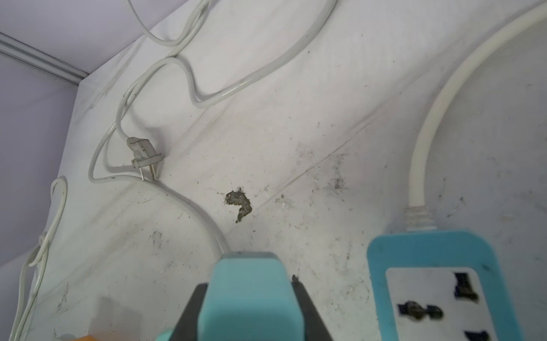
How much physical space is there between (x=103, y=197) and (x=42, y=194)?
300 mm

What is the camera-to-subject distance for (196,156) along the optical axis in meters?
0.266

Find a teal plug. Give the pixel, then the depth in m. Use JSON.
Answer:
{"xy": [248, 284], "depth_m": 0.070}

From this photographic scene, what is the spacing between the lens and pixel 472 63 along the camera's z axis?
0.147 m

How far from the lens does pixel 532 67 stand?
0.458ft

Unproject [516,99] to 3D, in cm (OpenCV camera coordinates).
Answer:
(12.3, -3.5, 14.1)

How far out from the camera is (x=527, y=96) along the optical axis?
139 mm

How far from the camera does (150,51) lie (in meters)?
0.374

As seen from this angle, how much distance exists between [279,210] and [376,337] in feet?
0.298

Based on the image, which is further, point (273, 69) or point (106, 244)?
point (106, 244)

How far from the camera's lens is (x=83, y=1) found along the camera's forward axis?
376 mm

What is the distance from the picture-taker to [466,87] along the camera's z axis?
152mm

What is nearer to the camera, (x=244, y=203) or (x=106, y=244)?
(x=244, y=203)

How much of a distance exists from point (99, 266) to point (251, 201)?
27.2 cm

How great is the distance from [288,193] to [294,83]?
87mm

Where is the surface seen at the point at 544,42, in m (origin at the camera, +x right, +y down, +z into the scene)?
(0.136, -0.061, 0.139)

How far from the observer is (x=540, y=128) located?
0.442 feet

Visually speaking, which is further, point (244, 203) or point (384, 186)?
point (244, 203)
